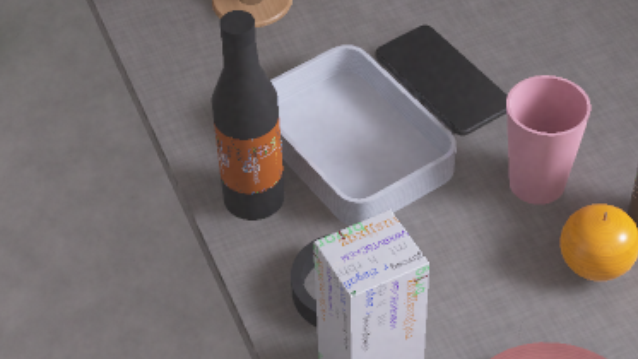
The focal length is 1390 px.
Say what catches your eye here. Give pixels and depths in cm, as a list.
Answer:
- tray (360, 135): 140.2 cm
- bottle (247, 125): 123.6 cm

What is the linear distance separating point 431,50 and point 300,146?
0.188m

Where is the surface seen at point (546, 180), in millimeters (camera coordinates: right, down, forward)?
(212, 1, 1308)

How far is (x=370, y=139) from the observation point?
55.05 inches

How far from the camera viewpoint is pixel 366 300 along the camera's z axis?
1064 millimetres

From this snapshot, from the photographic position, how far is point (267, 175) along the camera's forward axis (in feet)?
4.250

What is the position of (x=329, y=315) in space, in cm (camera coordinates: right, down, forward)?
(0.8, 11.0, 112.6)

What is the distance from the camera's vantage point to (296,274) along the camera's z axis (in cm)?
126.4

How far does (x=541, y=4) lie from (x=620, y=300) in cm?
39.7

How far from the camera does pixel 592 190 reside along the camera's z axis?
1.351m

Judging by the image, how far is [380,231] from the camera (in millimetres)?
1091

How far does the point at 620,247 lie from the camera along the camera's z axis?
1236 mm

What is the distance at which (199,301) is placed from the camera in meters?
2.349
